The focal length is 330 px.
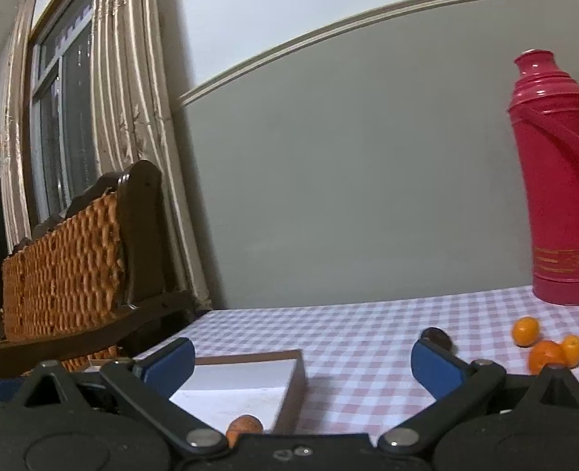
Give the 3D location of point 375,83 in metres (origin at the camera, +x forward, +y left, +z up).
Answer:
(0.560, -0.154, 0.282)

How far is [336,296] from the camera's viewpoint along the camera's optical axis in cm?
65.4

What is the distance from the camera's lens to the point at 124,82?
0.79 meters

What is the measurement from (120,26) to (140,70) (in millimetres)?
230

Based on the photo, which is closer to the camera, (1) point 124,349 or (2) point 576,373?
(2) point 576,373

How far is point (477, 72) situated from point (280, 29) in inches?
16.87

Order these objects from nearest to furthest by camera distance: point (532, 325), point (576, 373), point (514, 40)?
point (576, 373) → point (532, 325) → point (514, 40)

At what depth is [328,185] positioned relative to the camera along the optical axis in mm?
633

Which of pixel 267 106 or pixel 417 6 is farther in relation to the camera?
pixel 267 106

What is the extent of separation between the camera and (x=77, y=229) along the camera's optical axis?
0.82 metres

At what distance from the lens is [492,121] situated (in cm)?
46.6

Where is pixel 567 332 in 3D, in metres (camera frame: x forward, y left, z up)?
(0.271, -0.315, -0.104)

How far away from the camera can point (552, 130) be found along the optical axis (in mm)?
301

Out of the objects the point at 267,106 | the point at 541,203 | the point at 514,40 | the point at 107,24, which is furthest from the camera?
the point at 107,24

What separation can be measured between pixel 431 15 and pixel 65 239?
1095 millimetres

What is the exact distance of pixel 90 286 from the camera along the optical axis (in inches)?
28.87

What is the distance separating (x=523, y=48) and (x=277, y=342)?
0.66 m

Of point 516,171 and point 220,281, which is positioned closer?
point 516,171

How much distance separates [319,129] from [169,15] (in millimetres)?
668

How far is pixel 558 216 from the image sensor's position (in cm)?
33.4

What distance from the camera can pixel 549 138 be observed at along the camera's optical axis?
1.043 ft

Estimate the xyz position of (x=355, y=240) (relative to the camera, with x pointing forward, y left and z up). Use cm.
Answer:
(62.0, -12.3, -0.9)

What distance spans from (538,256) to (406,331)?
8.93 inches
